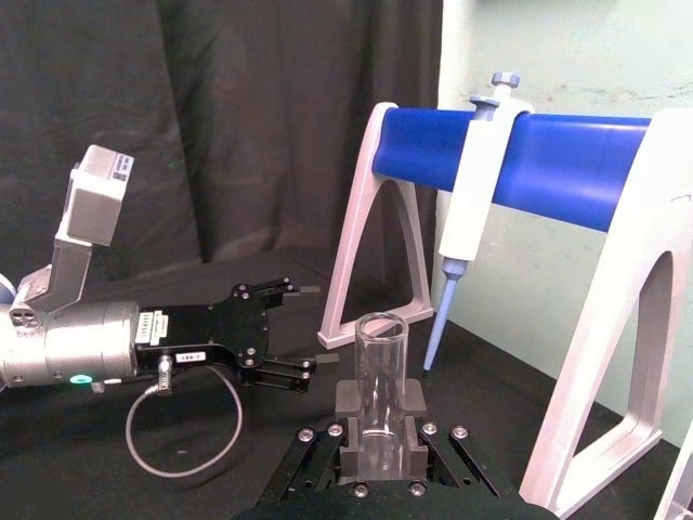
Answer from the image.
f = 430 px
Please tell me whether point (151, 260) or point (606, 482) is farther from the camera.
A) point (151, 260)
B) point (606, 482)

A

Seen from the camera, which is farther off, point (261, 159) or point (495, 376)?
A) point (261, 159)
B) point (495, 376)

A

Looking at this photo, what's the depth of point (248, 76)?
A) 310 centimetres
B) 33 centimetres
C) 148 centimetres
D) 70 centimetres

D

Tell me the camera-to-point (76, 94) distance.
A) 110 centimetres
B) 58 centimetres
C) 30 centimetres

B

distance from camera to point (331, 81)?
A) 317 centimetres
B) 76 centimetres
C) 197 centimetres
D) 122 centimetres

B

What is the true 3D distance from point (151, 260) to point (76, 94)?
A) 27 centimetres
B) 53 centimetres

A

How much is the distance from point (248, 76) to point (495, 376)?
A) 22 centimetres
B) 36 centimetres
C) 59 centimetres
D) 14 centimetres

C

